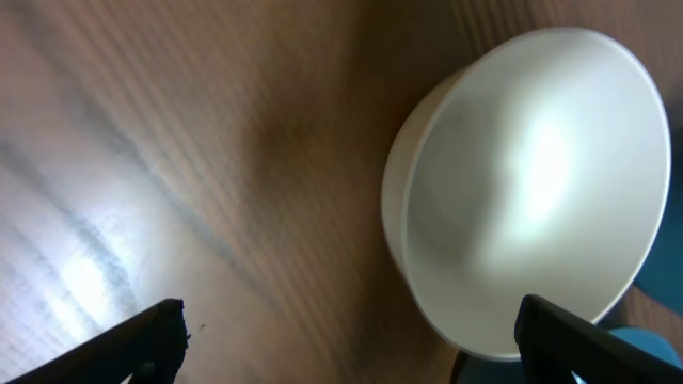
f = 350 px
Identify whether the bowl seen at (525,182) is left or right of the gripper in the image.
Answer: right
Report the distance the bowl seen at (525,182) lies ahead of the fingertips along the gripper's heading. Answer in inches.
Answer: 6.1 in
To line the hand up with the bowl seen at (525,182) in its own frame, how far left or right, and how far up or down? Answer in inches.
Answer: right: 5.1 in; down: 1.2 in
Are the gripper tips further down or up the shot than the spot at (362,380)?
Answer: up
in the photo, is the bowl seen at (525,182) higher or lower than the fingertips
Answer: higher
